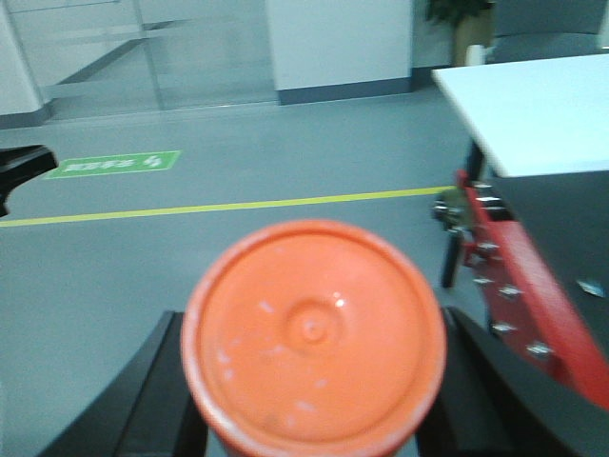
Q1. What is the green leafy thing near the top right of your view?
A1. A potted plant

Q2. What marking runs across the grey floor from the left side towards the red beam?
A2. A straight yellow line

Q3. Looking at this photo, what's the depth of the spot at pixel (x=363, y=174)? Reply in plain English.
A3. The spot at pixel (x=363, y=174) appears at a camera distance of 2335 millimetres.

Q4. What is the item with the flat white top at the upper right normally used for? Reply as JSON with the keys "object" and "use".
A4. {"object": "table", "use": "holding things or working on"}

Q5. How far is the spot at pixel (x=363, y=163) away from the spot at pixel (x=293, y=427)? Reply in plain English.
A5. The distance separating the spot at pixel (x=363, y=163) and the spot at pixel (x=293, y=427) is roughly 2416 millimetres.

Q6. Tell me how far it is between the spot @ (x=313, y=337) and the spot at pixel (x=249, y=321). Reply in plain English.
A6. In the real scene, the spot @ (x=313, y=337) and the spot at pixel (x=249, y=321) are separated by 12 millimetres, point to point.

